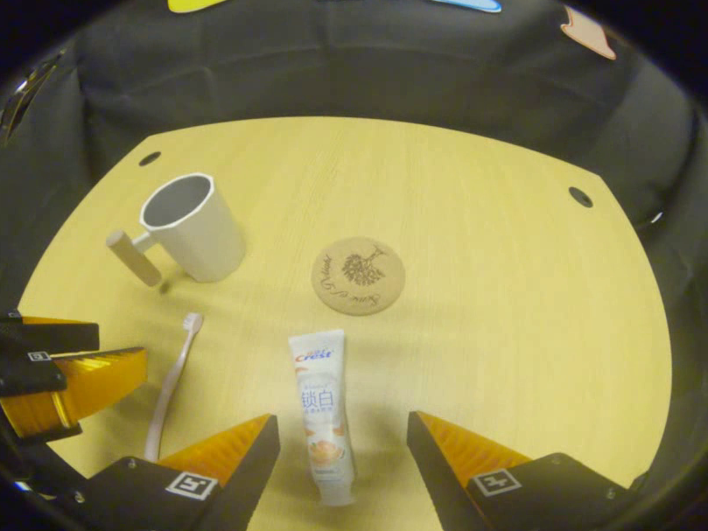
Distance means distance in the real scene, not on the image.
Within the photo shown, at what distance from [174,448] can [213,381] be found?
0.084 m

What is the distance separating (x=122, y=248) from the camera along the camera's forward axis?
0.181 meters

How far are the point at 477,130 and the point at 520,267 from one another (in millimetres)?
472

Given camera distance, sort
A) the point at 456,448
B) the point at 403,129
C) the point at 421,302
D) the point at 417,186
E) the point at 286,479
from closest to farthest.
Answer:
the point at 456,448, the point at 286,479, the point at 421,302, the point at 417,186, the point at 403,129

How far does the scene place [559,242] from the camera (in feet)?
1.033

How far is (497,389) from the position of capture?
204 millimetres

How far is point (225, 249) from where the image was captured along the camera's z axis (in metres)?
0.246

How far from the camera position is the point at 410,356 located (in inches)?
8.89

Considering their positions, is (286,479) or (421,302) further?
(421,302)

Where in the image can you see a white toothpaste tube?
[325, 411]

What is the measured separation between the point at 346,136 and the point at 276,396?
1.478ft

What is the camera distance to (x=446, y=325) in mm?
244

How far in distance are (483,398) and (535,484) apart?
0.541ft

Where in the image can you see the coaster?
[359, 276]

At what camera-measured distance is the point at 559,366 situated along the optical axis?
214mm

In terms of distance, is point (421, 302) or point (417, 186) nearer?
point (421, 302)

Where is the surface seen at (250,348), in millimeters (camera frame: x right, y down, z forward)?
(-89, 79, 228)

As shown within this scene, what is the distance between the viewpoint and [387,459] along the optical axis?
0.170 meters

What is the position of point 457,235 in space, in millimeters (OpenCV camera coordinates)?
(115, -41, 308)
